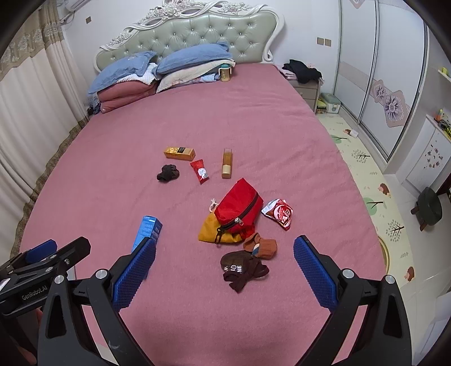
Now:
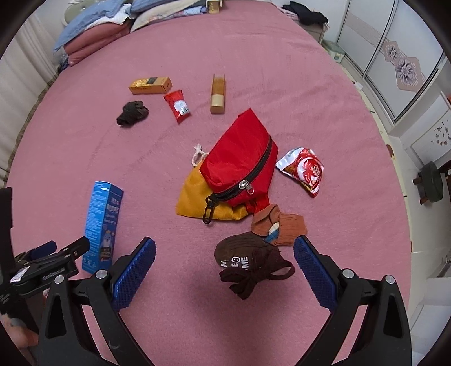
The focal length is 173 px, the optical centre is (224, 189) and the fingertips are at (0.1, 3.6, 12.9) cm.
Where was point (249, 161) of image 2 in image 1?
[241, 207]
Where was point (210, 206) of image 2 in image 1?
[219, 233]
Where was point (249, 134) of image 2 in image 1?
[241, 193]
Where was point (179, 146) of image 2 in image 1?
[201, 199]
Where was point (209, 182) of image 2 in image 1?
[219, 219]
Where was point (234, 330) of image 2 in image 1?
[230, 318]
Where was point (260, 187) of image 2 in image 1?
[247, 222]
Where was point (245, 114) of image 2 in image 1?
[240, 181]
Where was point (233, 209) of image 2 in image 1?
[232, 235]
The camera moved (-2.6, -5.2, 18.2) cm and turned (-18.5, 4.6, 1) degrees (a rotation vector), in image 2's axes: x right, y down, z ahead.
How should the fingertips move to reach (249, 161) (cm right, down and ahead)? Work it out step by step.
In image 1: (241, 207)
Lens distortion: small
With the camera's turn undone = (241, 207) rotated by (18.5, -4.6, -1) degrees = (227, 150)
Shift in x = 227 − 249 = -22 px
Pixels from centre = 227 − 224 = 3 px
Depth = (focal length × move right − pixels from centre × move ahead) / shift = (173 × (-2.6) − 3 × 18.2) / (-22) = (-449.8 − 54.6) / (-22) = -504.4 / (-22) = 22.9 cm
Right of the camera = (x − centre x) × depth / focal length = (249 − 224) × 22.9 / 173 = 3.3 cm
Down from the camera = (y − centre y) × depth / focal length = (161 − 189) × 22.9 / 173 = -3.7 cm
Offset = (right, down, depth) − fingertips = (3.3, -3.7, 22.9) − (0.1, 3.6, 12.9) = (3.2, -7.3, 10.0) cm
Between the fingers? no
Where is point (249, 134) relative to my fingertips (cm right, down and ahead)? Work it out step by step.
In image 1: (241, 193)
Lens distortion: small
With the camera's turn undone = (241, 193) rotated by (18.5, -4.6, -1) degrees = (227, 135)
Shift in x = 227 − 249 = -22 px
Pixels from centre = 227 − 224 = 3 px
Depth = (focal length × move right − pixels from centre × move ahead) / shift = (173 × (-2.6) − 3 × 18.2) / (-22) = (-449.8 − 54.6) / (-22) = -504.4 / (-22) = 22.9 cm
Right of the camera ≈ 3.5 cm
Down from the camera ≈ -7.6 cm
Offset = (right, down, depth) − fingertips = (3.5, -7.6, 22.9) − (0.1, 3.6, 12.9) = (3.4, -11.2, 10.0) cm
Between the fingers? no
